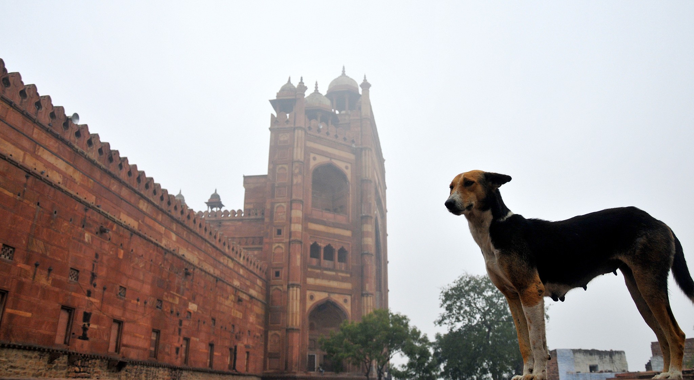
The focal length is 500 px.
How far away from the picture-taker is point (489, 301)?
99.9 feet

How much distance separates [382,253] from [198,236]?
78.1ft

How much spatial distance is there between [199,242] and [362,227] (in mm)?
14913

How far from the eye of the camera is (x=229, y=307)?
2188cm

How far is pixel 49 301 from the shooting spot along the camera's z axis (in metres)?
11.1

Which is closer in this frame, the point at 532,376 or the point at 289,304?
the point at 532,376

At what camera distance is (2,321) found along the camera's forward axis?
9.81 m

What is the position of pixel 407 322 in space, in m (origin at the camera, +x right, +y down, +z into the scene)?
(3.26, 7.12, 27.05)

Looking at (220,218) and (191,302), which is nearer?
(191,302)

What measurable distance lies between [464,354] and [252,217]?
49.4ft

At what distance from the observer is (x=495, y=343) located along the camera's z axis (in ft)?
94.8

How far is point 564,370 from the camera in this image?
25828 millimetres

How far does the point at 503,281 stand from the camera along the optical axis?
11.5 ft

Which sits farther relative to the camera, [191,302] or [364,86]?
[364,86]

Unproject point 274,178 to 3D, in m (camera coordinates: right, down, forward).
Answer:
(-4.50, -0.74, 31.36)

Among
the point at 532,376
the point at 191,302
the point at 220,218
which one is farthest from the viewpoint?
the point at 220,218

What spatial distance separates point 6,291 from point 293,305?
19.1 metres

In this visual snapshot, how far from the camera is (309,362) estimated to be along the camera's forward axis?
29109 mm

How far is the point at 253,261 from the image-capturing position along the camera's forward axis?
1040 inches

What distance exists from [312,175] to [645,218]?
99.7 feet

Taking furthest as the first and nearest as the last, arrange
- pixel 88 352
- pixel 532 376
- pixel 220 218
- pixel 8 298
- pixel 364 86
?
pixel 364 86
pixel 220 218
pixel 88 352
pixel 8 298
pixel 532 376

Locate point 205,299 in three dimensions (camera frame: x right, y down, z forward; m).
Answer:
(-5.42, 4.20, 19.36)

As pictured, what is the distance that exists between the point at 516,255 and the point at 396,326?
23836mm
